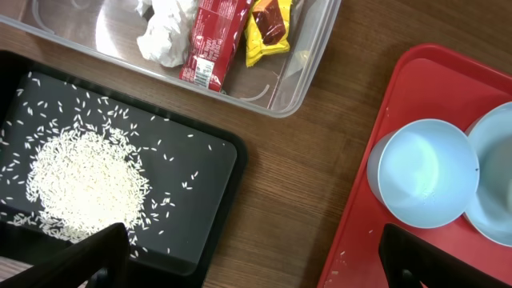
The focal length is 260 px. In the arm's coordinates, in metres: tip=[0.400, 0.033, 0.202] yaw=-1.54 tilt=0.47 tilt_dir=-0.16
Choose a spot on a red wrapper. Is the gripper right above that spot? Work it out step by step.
Red wrapper: pixel (222, 14)
Going straight down, the gripper lands at: (237, 174)
Gap right in the picture ≈ -0.019 m
Gap up in the picture ≈ 0.160 m
Picture right, in the arm's axes = (cos(yaw), sin(yaw)) = (cos(-1.54), sin(-1.54)) = (0.031, -1.000)
Picture up, in the arm's axes = (-sin(yaw), cos(yaw)) = (1.000, 0.031)
Move = gap right × picture right + gap up × picture up = -0.019 × (0.031, -1.000) + 0.160 × (1.000, 0.031) = (0.159, 0.024) m
Target = tip + move = (0.400, 0.033) + (0.159, 0.024) = (0.559, 0.057) m
Distance to move = √(0.159² + 0.024²) = 0.161 m
Lined up (within 0.02 m)? 0.161 ≥ 0.02, so no
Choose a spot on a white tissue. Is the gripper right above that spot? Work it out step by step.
White tissue: pixel (162, 43)
Going straight down, the gripper lands at: (237, 174)
Gap right in the picture ≈ -0.071 m
Gap up in the picture ≈ 0.124 m
Picture right, in the arm's axes = (cos(yaw), sin(yaw)) = (cos(-1.54), sin(-1.54)) = (0.031, -1.000)
Picture up, in the arm's axes = (-sin(yaw), cos(yaw)) = (1.000, 0.031)
Move = gap right × picture right + gap up × picture up = -0.071 × (0.031, -1.000) + 0.124 × (1.000, 0.031) = (0.122, 0.075) m
Target = tip + move = (0.400, 0.033) + (0.122, 0.075) = (0.522, 0.108) m
Distance to move = √(0.122² + 0.075²) = 0.143 m
Lined up (within 0.02 m)? 0.143 ≥ 0.02, so no
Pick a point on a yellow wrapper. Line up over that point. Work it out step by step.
Yellow wrapper: pixel (267, 29)
Going straight down, the gripper lands at: (237, 174)
Gap right in the picture ≈ 0.027 m
Gap up in the picture ≈ 0.152 m
Picture right, in the arm's axes = (cos(yaw), sin(yaw)) = (cos(-1.54), sin(-1.54)) = (0.031, -1.000)
Picture up, in the arm's axes = (-sin(yaw), cos(yaw)) = (1.000, 0.031)
Move = gap right × picture right + gap up × picture up = 0.027 × (0.031, -1.000) + 0.152 × (1.000, 0.031) = (0.153, -0.022) m
Target = tip + move = (0.400, 0.033) + (0.153, -0.022) = (0.553, 0.011) m
Distance to move = √(0.153² + (-0.022)²) = 0.155 m
Lined up before the move (within 0.02 m)? 0.155 ≥ 0.02, so no
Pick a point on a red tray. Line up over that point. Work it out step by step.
Red tray: pixel (446, 88)
Going straight down, the gripper lands at: (237, 174)
Gap right in the picture ≈ 0.265 m
Gap up in the picture ≈ 0.110 m
Picture right, in the arm's axes = (cos(yaw), sin(yaw)) = (cos(-1.54), sin(-1.54)) = (0.031, -1.000)
Picture up, in the arm's axes = (-sin(yaw), cos(yaw)) = (1.000, 0.031)
Move = gap right × picture right + gap up × picture up = 0.265 × (0.031, -1.000) + 0.110 × (1.000, 0.031) = (0.118, -0.262) m
Target = tip + move = (0.400, 0.033) + (0.118, -0.262) = (0.518, -0.229) m
Distance to move = √(0.118² + (-0.262)²) = 0.287 m
Lined up before the move (within 0.02 m)? 0.287 ≥ 0.02, so no
